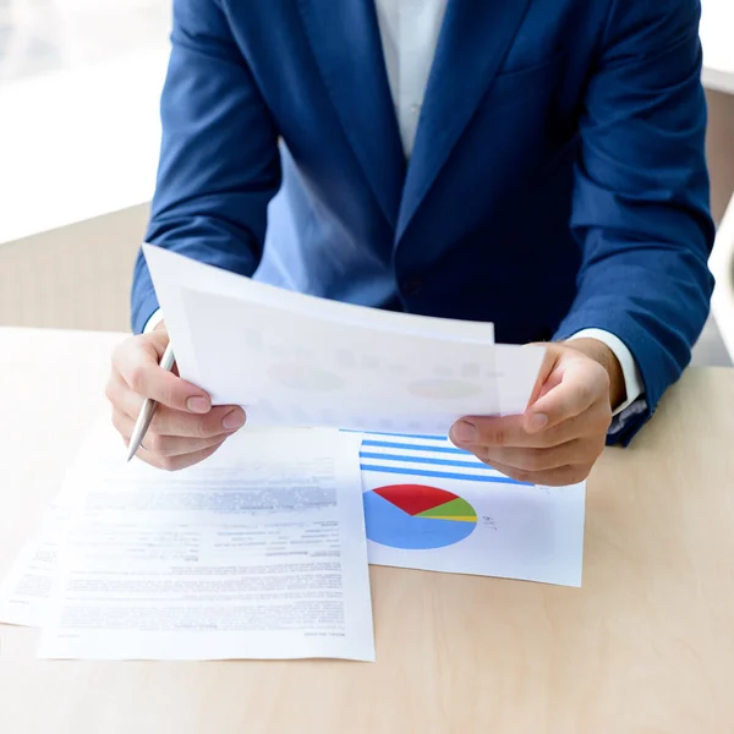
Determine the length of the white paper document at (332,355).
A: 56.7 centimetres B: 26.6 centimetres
B: 26.6 centimetres

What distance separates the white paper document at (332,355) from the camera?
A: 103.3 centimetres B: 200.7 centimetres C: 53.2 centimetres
A: 103.3 centimetres

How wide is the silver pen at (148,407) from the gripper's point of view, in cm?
0.9 centimetres

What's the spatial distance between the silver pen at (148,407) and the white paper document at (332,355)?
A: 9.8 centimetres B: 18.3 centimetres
B: 18.3 centimetres

